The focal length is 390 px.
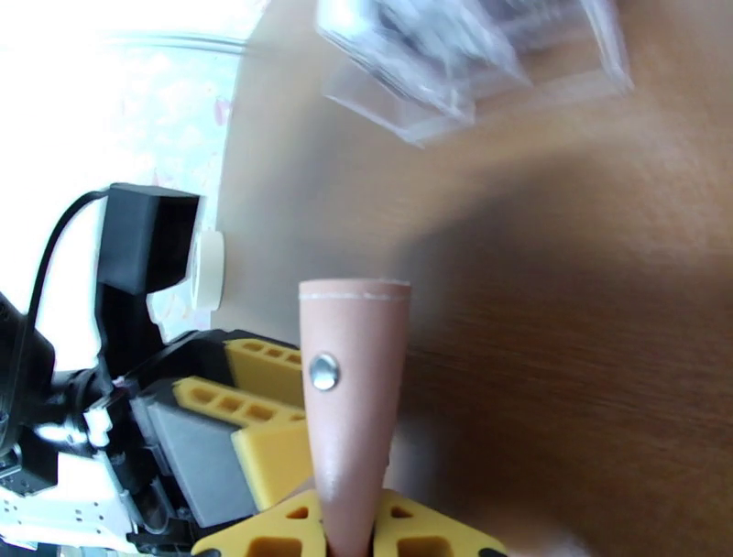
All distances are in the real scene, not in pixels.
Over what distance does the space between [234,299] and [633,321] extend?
428 mm

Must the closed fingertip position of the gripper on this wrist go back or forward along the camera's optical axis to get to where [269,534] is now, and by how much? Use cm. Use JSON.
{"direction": "back", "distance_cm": 2.4}

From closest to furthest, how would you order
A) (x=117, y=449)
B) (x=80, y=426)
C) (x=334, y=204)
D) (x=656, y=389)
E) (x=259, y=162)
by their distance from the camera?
(x=656, y=389), (x=117, y=449), (x=80, y=426), (x=334, y=204), (x=259, y=162)

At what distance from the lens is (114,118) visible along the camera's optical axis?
53.2 centimetres

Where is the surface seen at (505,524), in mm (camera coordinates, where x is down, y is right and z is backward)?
(72, 47, -103)

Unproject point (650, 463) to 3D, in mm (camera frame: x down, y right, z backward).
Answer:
(39, 71, -66)

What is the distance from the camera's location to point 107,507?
30.5 centimetres

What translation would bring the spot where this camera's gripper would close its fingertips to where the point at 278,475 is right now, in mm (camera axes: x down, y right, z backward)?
(13, -32, -38)

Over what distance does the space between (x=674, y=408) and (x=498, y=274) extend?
0.068m

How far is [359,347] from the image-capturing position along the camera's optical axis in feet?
0.218

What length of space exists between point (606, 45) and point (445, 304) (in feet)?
0.347

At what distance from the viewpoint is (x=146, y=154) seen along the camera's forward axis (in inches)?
22.85

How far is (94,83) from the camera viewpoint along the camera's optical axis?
1.606ft

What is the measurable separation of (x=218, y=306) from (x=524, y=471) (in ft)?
1.632

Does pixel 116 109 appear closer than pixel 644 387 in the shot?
No

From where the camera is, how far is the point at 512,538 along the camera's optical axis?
0.100 meters

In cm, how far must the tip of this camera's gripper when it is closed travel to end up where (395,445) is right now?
7.1

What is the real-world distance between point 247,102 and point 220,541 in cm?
51.8

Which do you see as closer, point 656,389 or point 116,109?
point 656,389

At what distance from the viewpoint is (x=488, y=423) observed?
0.378 ft

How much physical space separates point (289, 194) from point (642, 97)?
0.250 meters

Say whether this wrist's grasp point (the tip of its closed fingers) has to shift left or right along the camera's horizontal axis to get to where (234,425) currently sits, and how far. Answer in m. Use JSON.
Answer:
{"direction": "left", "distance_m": 0.046}

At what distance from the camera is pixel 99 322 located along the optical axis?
0.465 feet

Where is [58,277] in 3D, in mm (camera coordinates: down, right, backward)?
(-46, -532, -515)

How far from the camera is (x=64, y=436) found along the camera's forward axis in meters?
0.152

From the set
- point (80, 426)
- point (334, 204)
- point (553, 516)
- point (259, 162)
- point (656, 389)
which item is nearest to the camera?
point (656, 389)

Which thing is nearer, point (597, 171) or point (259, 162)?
point (597, 171)
